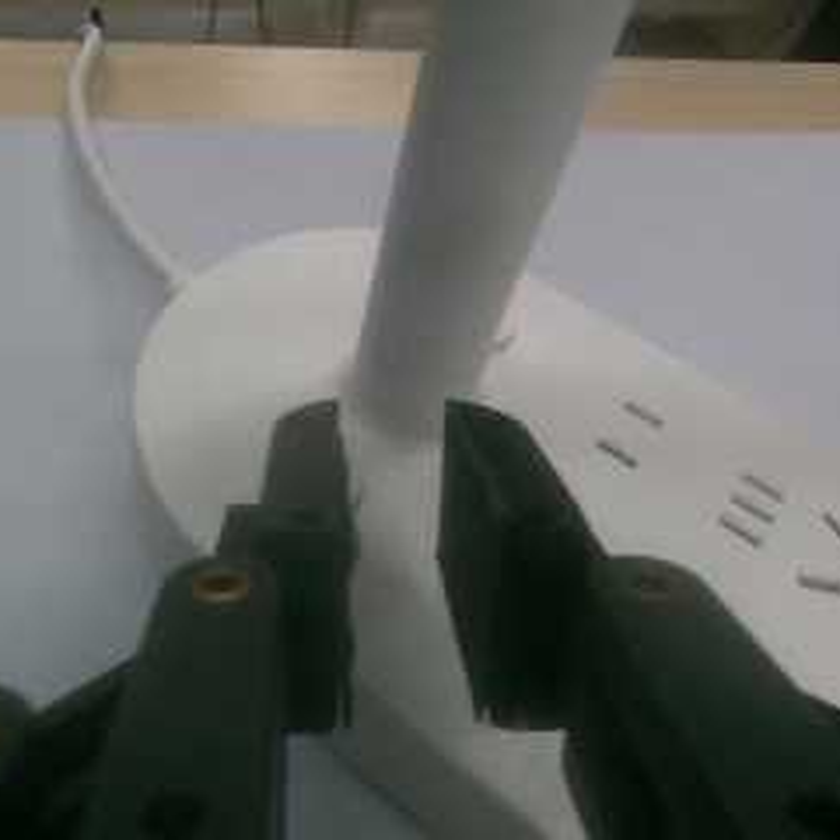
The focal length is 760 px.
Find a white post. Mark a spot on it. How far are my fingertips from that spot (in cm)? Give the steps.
Where the fingertips would meet: at (383, 470), depth ~ 11.4 cm
White post: at (516, 57), depth ~ 8.5 cm
Ahead = object depth - fingertip depth = 8.5 - 11.4 = -2.9 cm
Right of the fingertips ~ 1.3 cm
Down from the fingertips ~ -4.8 cm
Straight-line distance = sqrt(ahead**2 + right**2 + down**2) = sqrt((-2.9)**2 + 1.3**2 + (-4.8)**2) = 5.8 cm
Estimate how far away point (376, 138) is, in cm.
25.9
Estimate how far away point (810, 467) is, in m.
0.144
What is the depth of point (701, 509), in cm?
13.4
